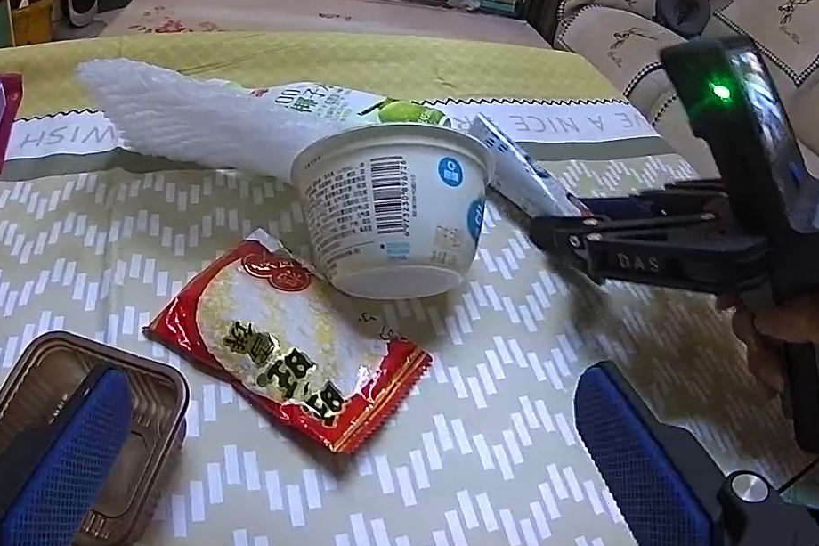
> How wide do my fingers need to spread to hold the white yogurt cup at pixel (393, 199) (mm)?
around 77 millimetres
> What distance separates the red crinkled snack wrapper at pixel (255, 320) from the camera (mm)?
around 221 millimetres
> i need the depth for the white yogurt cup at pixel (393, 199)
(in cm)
around 21.6 centimetres
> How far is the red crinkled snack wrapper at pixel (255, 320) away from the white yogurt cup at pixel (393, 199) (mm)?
around 75 millimetres
